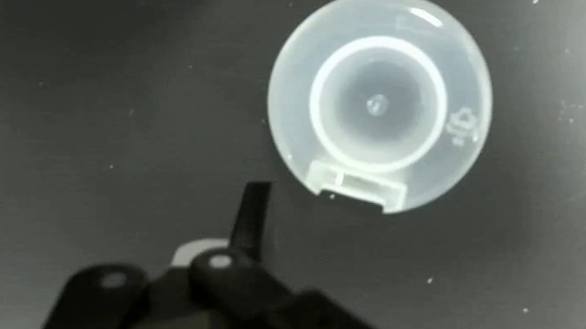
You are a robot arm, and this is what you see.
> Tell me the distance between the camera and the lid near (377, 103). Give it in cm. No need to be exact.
The distance from the camera to the lid near (377, 103) is 21 cm.
